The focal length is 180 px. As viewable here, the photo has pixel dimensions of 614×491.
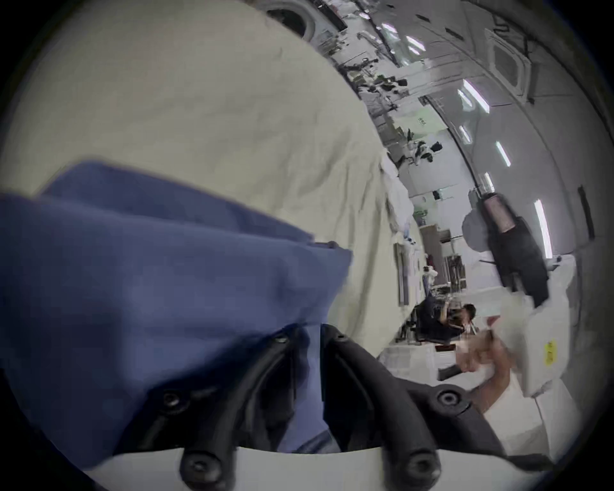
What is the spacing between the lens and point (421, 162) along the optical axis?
338.6 centimetres

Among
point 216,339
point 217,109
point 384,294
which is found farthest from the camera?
point 384,294

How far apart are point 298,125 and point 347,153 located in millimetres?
138

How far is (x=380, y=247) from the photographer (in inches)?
13.29

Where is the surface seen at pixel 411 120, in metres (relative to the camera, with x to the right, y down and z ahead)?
(2.853, -3.439, 3.701)

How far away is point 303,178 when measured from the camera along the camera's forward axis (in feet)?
0.653

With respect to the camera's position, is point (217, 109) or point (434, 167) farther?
point (434, 167)

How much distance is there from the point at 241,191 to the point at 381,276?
28.3cm

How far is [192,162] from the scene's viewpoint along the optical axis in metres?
0.099

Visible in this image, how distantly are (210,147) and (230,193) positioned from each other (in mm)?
40

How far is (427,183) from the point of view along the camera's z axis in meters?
3.611

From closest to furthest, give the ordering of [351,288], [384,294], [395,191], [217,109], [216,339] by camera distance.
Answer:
[216,339], [217,109], [351,288], [384,294], [395,191]

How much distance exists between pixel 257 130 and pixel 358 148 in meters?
0.319

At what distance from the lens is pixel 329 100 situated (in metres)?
0.336

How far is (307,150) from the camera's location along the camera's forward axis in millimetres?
213

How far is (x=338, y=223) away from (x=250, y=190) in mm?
131

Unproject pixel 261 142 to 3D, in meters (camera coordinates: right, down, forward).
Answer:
(-0.044, -0.099, 0.153)

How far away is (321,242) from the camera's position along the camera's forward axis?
201 millimetres

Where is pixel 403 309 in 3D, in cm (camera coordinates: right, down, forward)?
(24.9, 16.3, 41.0)

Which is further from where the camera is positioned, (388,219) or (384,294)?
(388,219)

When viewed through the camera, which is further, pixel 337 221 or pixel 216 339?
pixel 337 221

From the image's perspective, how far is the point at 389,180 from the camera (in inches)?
18.98

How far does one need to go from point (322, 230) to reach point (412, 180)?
4.773 meters
